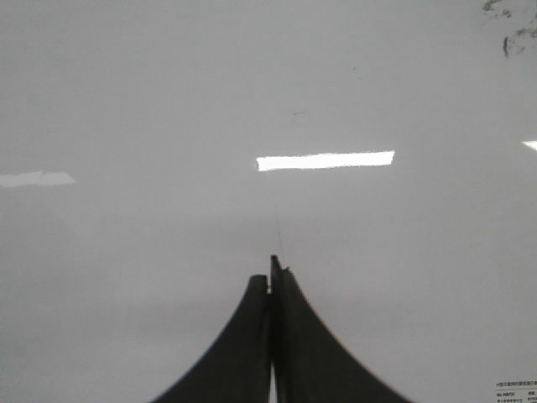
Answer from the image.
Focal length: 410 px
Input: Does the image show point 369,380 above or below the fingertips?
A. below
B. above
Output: A.
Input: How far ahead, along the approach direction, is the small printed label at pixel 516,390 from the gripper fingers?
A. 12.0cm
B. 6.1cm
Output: A.
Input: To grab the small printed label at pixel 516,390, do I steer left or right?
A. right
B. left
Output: A.
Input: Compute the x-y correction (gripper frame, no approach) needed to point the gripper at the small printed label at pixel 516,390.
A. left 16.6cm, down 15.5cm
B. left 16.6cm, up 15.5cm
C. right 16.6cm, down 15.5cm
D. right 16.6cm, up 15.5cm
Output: C.
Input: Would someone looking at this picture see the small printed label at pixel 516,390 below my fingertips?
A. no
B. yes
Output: B.
